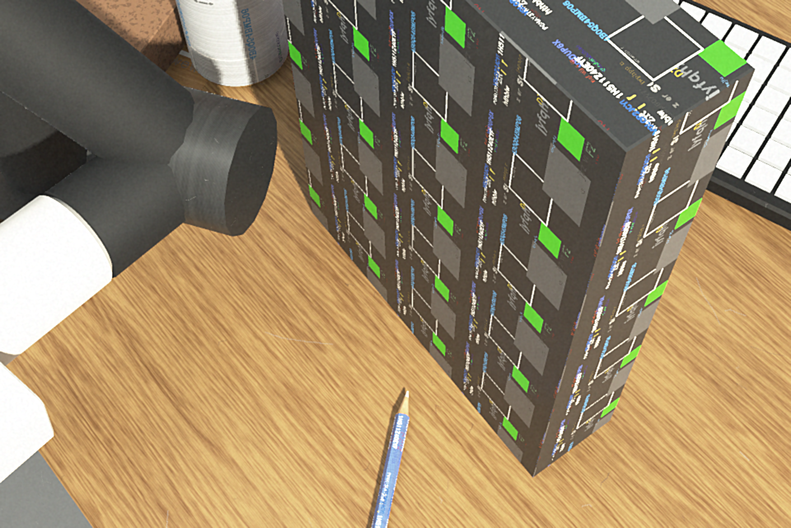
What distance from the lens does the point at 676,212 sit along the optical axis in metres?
0.384

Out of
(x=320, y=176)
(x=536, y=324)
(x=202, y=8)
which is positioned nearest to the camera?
(x=536, y=324)

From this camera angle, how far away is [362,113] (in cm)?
48.1

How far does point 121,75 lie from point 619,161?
0.814 ft

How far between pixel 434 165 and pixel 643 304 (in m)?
0.106

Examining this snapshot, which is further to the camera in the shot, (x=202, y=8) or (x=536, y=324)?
(x=202, y=8)

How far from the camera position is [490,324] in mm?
487

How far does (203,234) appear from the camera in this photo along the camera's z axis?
63.7 centimetres

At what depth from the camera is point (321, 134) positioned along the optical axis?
1.798ft

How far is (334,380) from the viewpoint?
58.7 centimetres

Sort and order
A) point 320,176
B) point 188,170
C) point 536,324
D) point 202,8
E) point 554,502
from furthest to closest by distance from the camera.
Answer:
point 202,8
point 320,176
point 554,502
point 188,170
point 536,324

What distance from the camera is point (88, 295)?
0.491m

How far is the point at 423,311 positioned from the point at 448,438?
70mm

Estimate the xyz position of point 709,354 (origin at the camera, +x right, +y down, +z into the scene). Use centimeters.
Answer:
(17.6, 5.1, 59.2)

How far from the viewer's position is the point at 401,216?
51.1 cm

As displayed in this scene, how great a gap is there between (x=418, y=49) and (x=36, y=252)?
19.6cm

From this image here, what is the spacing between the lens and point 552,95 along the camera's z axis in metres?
0.332

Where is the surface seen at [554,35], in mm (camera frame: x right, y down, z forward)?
(51, -73, 337)

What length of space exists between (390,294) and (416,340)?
3.0 centimetres

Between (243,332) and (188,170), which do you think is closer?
(188,170)

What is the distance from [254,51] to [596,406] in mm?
313

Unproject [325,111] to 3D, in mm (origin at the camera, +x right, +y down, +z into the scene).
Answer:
(-34, -75, 523)
